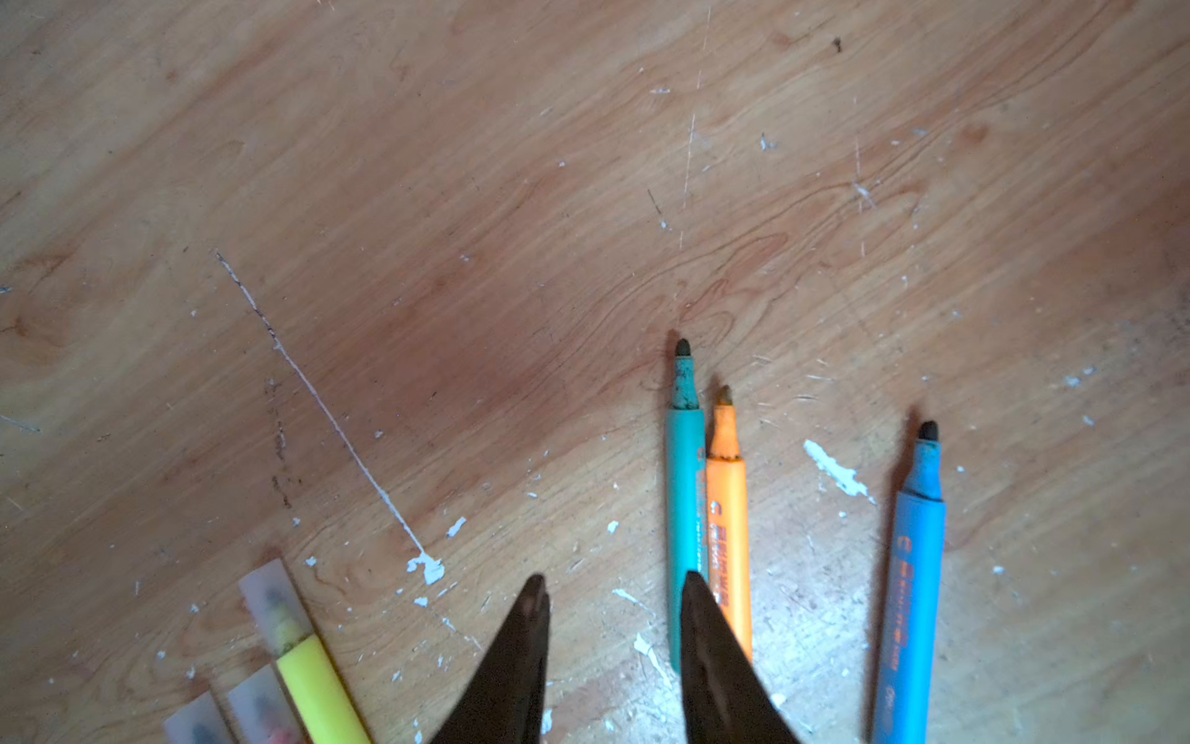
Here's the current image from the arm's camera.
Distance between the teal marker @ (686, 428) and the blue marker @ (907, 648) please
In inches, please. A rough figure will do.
4 inches
